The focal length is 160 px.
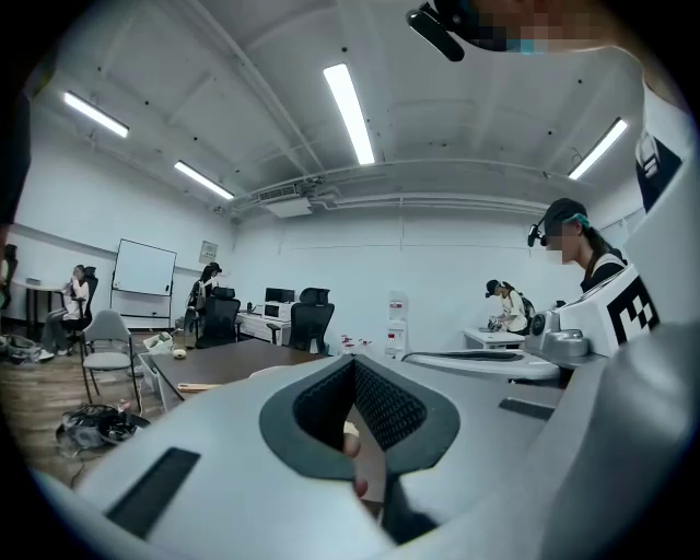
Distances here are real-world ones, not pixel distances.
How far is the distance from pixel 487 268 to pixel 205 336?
4821 mm

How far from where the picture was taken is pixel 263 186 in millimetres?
3355

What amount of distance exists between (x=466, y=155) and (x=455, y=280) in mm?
2478

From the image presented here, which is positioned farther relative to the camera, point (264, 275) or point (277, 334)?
point (264, 275)

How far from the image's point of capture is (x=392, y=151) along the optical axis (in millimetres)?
2594

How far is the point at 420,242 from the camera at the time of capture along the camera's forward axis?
2.994 meters

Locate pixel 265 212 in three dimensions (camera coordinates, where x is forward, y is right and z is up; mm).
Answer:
(4226, -2443, 1826)

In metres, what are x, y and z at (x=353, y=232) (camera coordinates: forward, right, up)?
(3.406, 0.051, 0.936)

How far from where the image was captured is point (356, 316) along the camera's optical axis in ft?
9.705

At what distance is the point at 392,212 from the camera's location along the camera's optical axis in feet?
10.748

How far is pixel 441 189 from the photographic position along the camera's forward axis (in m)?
2.719

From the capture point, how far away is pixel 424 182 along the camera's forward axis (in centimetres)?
283.5

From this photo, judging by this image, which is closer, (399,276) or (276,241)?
(399,276)

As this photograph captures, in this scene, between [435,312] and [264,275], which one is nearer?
[435,312]

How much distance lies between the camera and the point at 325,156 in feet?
8.943

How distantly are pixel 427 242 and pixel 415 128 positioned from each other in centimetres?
203.2

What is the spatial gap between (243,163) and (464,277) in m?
4.768
